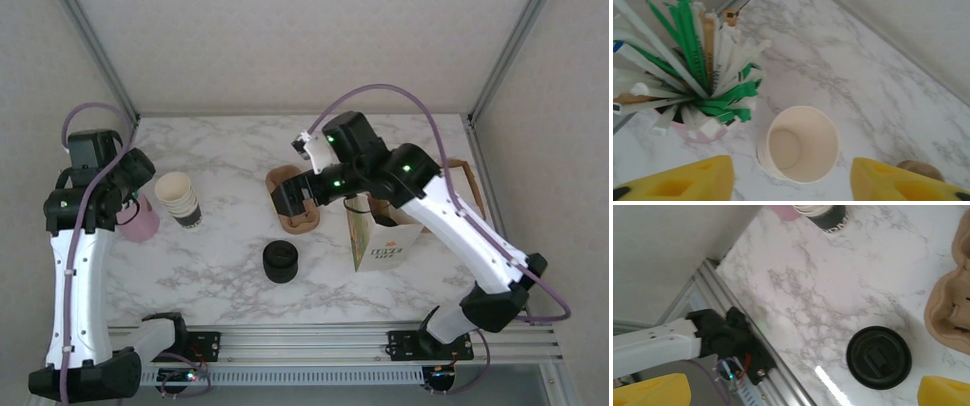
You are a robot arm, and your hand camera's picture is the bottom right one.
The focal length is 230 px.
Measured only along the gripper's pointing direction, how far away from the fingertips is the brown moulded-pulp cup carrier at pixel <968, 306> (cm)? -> 22.9cm.
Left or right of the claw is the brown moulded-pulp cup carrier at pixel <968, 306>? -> Right.
